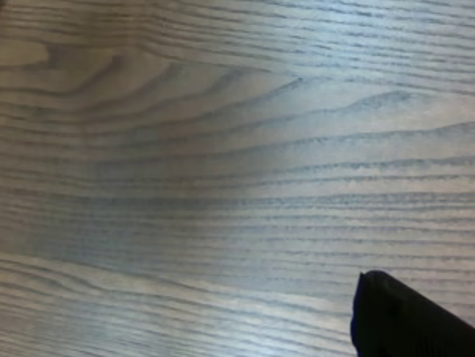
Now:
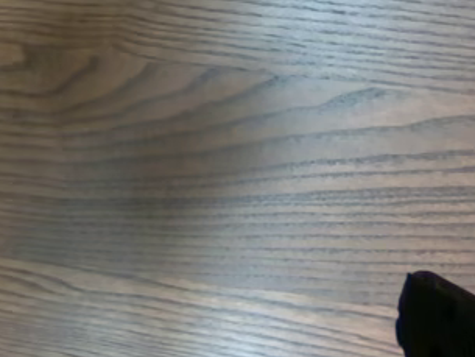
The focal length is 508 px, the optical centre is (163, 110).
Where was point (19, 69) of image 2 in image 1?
[43, 68]
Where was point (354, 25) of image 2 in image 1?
[380, 28]
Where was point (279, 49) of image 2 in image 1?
[303, 50]
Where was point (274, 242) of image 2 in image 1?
[295, 245]
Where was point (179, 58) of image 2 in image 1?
[203, 59]
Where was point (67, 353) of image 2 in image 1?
[86, 351]
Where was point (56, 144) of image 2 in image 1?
[78, 143]
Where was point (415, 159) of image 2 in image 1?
[440, 164]
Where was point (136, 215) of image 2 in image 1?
[156, 216]
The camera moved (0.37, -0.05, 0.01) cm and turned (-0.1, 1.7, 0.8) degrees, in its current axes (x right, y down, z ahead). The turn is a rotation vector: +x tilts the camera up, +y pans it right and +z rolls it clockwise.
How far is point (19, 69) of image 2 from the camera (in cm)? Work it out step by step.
Match in image 1: (43, 68)
Lens distortion: small
Without the rotation = (43, 68) rotated by (0.1, -1.7, -0.8) degrees = (26, 69)
Shift in x = 26 - 19 = 7 px, too small to triangulate
Estimated depth ≈ 26.9 cm
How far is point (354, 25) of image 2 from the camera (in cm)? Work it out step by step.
Match in image 1: (380, 28)
Lens distortion: small
Without the rotation = (380, 28) rotated by (0.1, -1.7, -0.8) degrees = (361, 25)
Shift in x = 361 - 354 = 7 px, too small to triangulate
Estimated depth ≈ 25.1 cm
